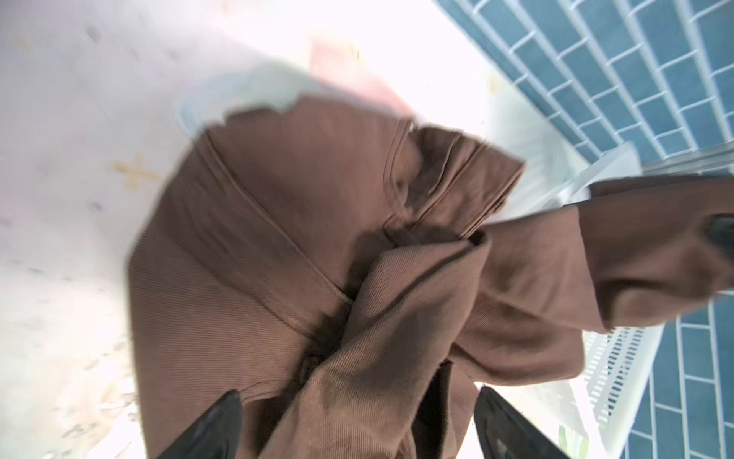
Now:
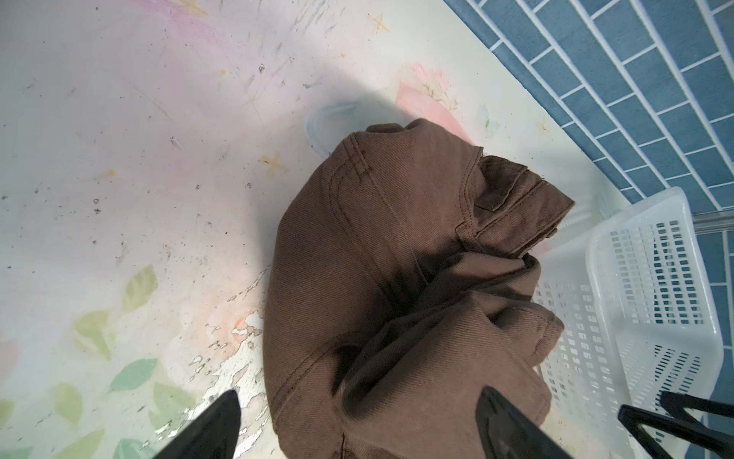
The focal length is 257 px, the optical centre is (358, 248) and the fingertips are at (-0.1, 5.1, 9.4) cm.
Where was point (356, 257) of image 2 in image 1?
[242, 291]
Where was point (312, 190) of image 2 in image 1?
[162, 214]
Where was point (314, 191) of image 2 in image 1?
[164, 215]
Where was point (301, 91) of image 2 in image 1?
[166, 64]
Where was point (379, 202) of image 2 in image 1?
[254, 217]
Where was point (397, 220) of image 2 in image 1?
[286, 235]
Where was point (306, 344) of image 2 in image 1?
[191, 415]
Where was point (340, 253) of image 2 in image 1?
[218, 290]
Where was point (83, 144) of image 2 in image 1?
out of view
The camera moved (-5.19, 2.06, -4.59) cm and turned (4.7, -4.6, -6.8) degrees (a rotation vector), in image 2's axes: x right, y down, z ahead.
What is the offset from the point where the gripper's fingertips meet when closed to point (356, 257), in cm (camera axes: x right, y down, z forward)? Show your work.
Match in image 1: (242, 291)
Lens distortion: small
Corrected for the turn = (242, 291) rotated by (-4.7, 4.6, 6.8) degrees = (259, 298)
Parallax in x = 259 - 356 = -97 px
Pixels from centre = 259 - 358 = -99 px
Depth = (focal length × move right - pixels from centre × move ahead) / parallax = (257 × (-5.19) - (-99) × (-4.59)) / (-97) = (-1333.83 - 454.41) / (-97) = -1788.24 / (-97) = 18.4 cm
Right of the camera = (x - centre x) × depth / focal length = (356 - 358) × 18.4 / 257 = -0.1 cm
Down from the camera = (y - centre y) × depth / focal length = (257 - 248) × 18.4 / 257 = 0.6 cm
Offset = (right, down, depth) - fingertips = (-0.1, 0.6, 18.4) - (-0.1, 5.1, 9.4) = (0.0, -4.5, 9.0) cm
Between the fingers? no
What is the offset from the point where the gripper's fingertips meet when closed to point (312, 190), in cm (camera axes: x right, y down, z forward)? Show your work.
Match in image 1: (162, 214)
Lens distortion: small
Corrected for the turn = (162, 214) rotated by (-4.7, 4.6, 6.8) degrees = (198, 216)
Parallax in x = 198 - 312 = -114 px
Pixels from centre = 198 - 358 = -160 px
Depth = (focal length × move right - pixels from centre × move ahead) / parallax = (257 × (-5.19) - (-160) × (-4.59)) / (-114) = (-1333.83 - 734.4) / (-114) = -2068.23 / (-114) = 18.1 cm
Right of the camera ≈ -3.2 cm
Down from the camera ≈ -3.8 cm
Offset = (right, down, depth) - fingertips = (-3.2, -3.8, 18.1) - (-0.1, 5.1, 9.4) = (-3.1, -8.9, 8.7) cm
Between the fingers? no
